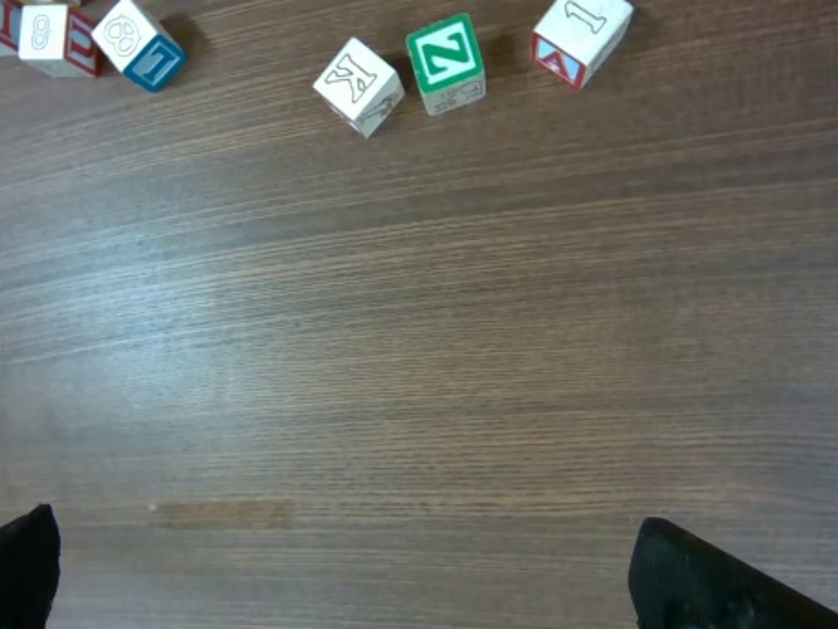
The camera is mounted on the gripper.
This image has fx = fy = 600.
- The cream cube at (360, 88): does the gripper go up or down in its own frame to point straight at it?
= up
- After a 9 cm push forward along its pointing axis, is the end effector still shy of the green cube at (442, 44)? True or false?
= true
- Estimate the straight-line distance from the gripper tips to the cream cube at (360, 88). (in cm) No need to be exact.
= 24
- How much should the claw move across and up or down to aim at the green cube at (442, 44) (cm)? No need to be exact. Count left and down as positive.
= (-4, -8)
